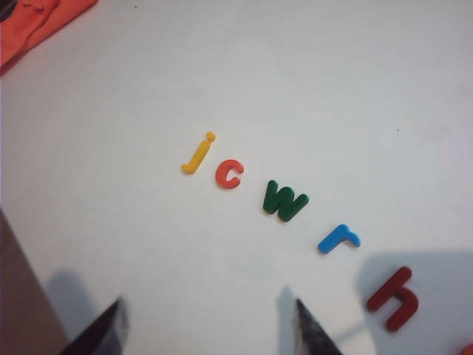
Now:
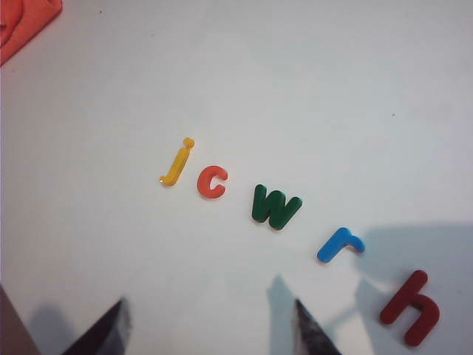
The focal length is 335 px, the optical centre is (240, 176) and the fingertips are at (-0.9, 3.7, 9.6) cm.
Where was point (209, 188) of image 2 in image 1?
[226, 179]
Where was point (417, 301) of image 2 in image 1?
[400, 293]
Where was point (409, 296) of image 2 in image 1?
[394, 289]
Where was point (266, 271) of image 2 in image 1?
[271, 259]
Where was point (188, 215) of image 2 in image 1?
[205, 202]
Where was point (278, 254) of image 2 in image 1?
[283, 244]
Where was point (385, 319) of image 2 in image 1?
[371, 306]
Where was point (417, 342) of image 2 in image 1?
[396, 328]
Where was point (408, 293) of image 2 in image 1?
[393, 285]
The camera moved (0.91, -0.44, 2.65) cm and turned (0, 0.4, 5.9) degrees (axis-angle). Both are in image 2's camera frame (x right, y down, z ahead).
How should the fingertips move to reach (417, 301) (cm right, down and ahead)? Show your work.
Match in image 1: (400, 293)
Lens distortion: small
Corrected for the turn = (400, 293) rotated by (0, -0.4, -5.9) degrees = (408, 276)
Disparity in y = 276 - 301 = -25 px
Pixels from centre = 276 - 176 = 100 px
Depth = (focal length * move down - pixels from centre * move ahead) / disparity = (335 * (-0.44) - 100 * 2.65) / (-25) = (-147.4 - 265) / (-25) = -412.4 / (-25) = 16.5 cm
Right of the camera = (x - centre x) * depth / focal length = (417 - 240) * 16.5 / 335 = 8.7 cm
Down from the camera = (y - centre y) * depth / focal length = (301 - 176) * 16.5 / 335 = 6.2 cm
From the fingertips = (right, down, depth) - fingertips = (8.7, 6.2, 16.5) - (-0.9, 3.7, 9.6) = (9.6, 2.5, 6.9) cm
Between the fingers? no
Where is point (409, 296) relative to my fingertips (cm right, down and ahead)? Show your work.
Match in image 1: (394, 289)
Lens distortion: small
Corrected for the turn = (394, 289) rotated by (0, -0.4, -5.9) degrees = (402, 272)
Disparity in y = 272 - 296 = -24 px
Pixels from centre = 272 - 176 = 96 px
Depth = (focal length * move down - pixels from centre * move ahead) / disparity = (335 * (-0.44) - 96 * 2.65) / (-24) = (-147.4 - 254.4) / (-24) = -401.8 / (-24) = 16.7 cm
Right of the camera = (x - centre x) * depth / focal length = (409 - 240) * 16.7 / 335 = 8.4 cm
Down from the camera = (y - centre y) * depth / focal length = (296 - 176) * 16.7 / 335 = 6.0 cm
From the fingertips = (right, down, depth) - fingertips = (8.4, 6.0, 16.7) - (-0.9, 3.7, 9.6) = (9.3, 2.3, 7.1) cm
Between the fingers? no
